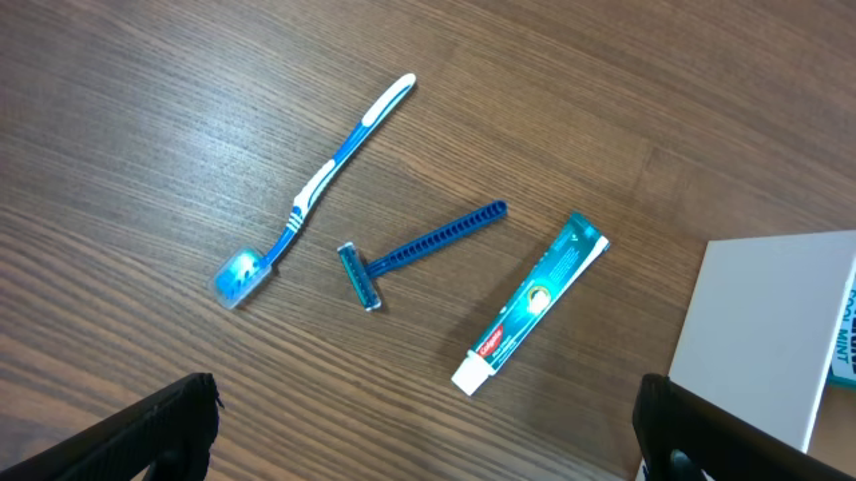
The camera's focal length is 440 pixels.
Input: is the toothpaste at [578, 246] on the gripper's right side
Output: yep
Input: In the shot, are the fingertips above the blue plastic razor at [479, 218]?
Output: nope
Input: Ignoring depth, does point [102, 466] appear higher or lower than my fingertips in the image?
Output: lower
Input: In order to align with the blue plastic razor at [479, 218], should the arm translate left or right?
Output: right
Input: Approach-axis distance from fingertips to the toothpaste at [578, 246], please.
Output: 7.6 inches
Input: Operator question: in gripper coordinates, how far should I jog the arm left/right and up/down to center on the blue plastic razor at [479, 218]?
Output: right by 1.3 inches, down by 1.6 inches
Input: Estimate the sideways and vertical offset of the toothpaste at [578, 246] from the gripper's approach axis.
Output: right by 4.0 inches, down by 2.4 inches
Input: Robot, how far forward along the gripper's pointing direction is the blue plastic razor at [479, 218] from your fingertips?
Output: 7.6 inches
